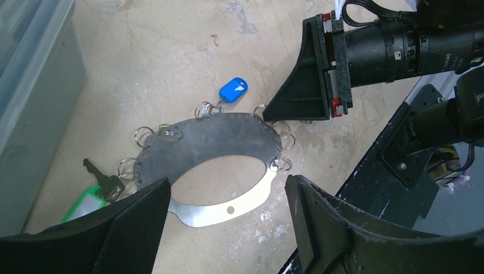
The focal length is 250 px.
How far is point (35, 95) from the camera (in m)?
0.155
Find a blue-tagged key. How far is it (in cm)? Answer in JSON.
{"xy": [233, 90], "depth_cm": 29.9}
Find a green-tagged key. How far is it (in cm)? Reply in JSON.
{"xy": [86, 202], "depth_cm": 22.5}
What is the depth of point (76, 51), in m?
0.209
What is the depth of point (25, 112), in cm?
14.8
